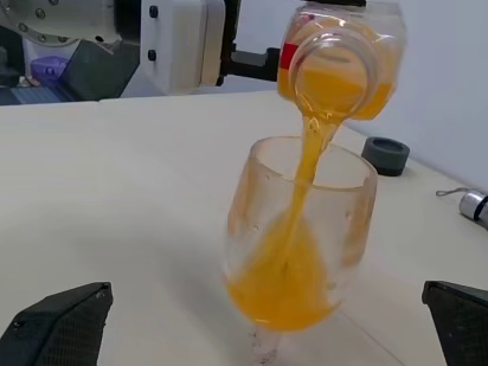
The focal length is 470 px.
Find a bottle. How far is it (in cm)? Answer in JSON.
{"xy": [341, 53], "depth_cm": 21.5}
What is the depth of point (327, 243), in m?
0.225
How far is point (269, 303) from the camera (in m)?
0.242
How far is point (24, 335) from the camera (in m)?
0.073
